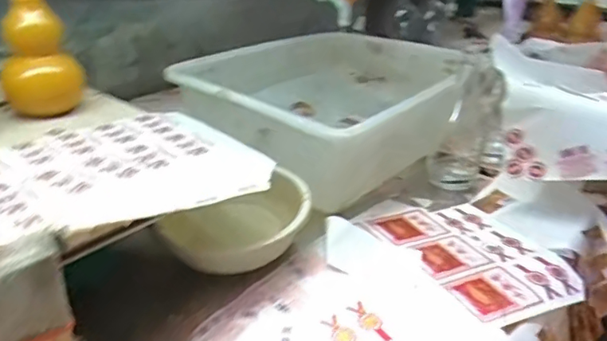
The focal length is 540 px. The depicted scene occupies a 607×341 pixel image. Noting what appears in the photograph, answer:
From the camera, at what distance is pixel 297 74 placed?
38.32 inches

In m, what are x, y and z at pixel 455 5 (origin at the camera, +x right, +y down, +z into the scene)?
(0.546, -0.595, 1.933)

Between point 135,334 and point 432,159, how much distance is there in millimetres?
550

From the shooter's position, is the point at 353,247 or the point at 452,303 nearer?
the point at 452,303

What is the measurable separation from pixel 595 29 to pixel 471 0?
1.356ft

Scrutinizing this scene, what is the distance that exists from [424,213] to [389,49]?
0.416 m

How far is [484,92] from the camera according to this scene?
0.885m

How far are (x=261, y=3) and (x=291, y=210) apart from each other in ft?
2.102

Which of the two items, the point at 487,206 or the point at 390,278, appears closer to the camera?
the point at 390,278

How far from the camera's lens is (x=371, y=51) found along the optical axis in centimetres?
108.7

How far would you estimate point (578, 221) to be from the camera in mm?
786

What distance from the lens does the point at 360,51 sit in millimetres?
1115

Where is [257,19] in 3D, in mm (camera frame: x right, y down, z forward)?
(-104, -344, 1222)

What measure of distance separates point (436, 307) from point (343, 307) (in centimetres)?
10.1

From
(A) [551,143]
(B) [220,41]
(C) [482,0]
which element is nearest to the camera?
(A) [551,143]

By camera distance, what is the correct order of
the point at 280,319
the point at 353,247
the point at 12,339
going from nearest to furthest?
1. the point at 12,339
2. the point at 280,319
3. the point at 353,247

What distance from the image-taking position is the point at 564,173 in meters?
0.737

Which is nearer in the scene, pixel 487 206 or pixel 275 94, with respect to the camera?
pixel 487 206

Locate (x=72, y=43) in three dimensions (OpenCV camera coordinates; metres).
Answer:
(-0.431, -0.238, 1.004)

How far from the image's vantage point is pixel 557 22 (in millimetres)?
1603

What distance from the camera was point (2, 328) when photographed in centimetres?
40.6

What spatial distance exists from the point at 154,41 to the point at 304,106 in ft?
1.427

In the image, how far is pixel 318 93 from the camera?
0.988 m
